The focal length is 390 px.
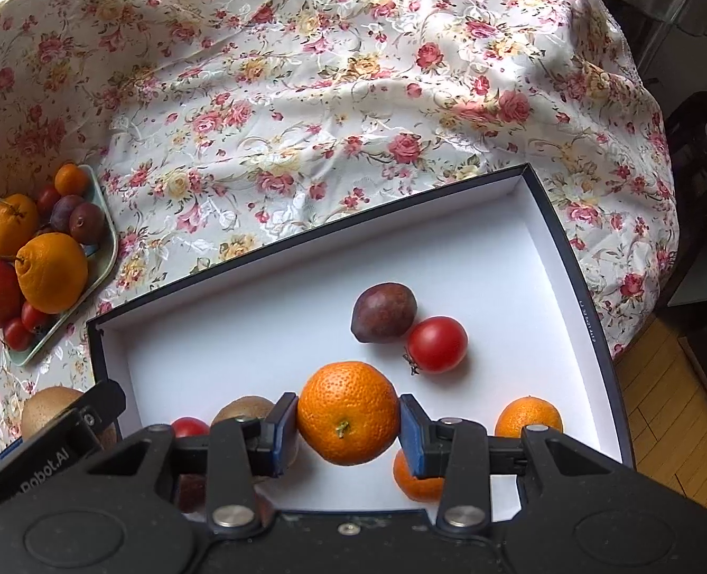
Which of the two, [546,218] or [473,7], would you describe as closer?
[546,218]

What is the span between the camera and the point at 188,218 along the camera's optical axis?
28.8 centimetres

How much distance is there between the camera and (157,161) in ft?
1.02

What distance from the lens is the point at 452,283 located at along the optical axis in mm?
251

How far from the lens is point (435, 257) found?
25.6 cm

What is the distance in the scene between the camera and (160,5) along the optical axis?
28.6 cm

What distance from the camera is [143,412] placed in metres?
0.26

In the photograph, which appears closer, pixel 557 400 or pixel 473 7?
pixel 557 400

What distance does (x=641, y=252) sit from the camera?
246 mm

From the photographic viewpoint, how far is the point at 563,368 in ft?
0.76

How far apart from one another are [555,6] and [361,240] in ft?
0.86

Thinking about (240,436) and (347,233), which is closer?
(240,436)

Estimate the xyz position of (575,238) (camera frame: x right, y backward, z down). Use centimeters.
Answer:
(16.0, -25.1, -3.7)

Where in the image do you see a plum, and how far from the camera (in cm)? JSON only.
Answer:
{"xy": [383, 313], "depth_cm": 22.4}

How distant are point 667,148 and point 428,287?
298 mm

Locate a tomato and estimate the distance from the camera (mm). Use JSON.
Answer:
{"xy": [436, 345], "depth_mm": 218}

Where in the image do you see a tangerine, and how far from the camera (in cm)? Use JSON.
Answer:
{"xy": [346, 420], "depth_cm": 11.4}

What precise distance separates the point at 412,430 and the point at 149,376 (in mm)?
233

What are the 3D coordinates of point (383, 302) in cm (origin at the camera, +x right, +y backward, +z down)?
(1.7, -22.5, 0.9)

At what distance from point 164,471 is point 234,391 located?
0.19 meters
